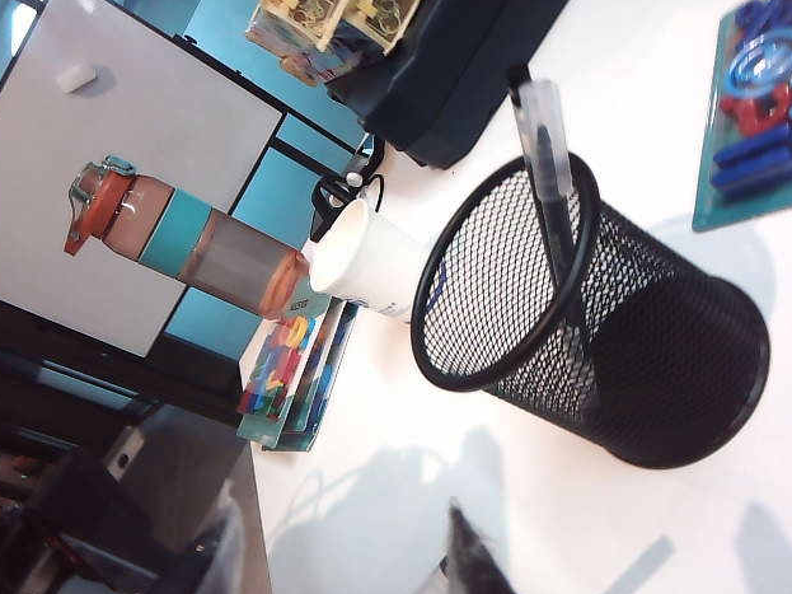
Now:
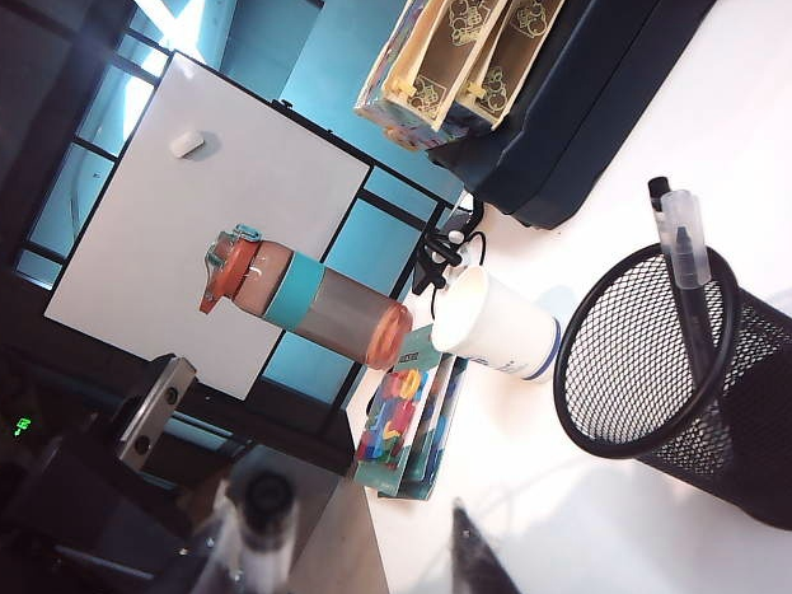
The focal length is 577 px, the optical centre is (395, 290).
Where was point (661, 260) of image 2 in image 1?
[527, 174]
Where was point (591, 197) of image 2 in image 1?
[486, 135]
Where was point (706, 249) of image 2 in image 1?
[567, 155]
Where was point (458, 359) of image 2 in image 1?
[347, 305]
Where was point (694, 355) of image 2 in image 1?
[557, 281]
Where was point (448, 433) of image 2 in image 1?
[333, 382]
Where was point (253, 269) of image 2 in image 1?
[126, 205]
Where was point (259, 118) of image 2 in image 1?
[157, 53]
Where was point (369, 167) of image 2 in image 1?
[281, 113]
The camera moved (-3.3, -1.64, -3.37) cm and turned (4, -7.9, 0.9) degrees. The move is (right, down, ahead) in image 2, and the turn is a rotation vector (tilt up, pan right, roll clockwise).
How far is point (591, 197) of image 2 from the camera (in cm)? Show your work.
Same point in image 1: (486, 135)
Lens distortion: small
Corrected for the turn = (486, 135) rotated by (-4, 7.9, -0.9) degrees = (565, 171)
Disparity in x = 565 - 591 = -26 px
Pixels from centre = 565 - 395 = 170 px
Depth = (focal length · move right - pixels from centre · move ahead) / disparity = (577 · (-3.3) - 170 · (-3.37)) / (-26) = (-1904.1 - (-572.9)) / (-26) = -1331.2 / (-26) = 51.2 cm
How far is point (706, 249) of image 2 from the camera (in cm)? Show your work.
Same point in image 1: (567, 155)
Lens distortion: small
Corrected for the turn = (567, 155) rotated by (-4, 7.9, -0.9) degrees = (653, 188)
Disparity in y = 188 - 249 = -61 px
Pixels from centre = 188 - 290 = -102 px
Depth = (focal length · move down - pixels from centre · move ahead) / disparity = (577 · (-1.64) - (-102) · (-3.37)) / (-61) = (-946.28 - 343.74) / (-61) = -1290.02 / (-61) = 21.1 cm
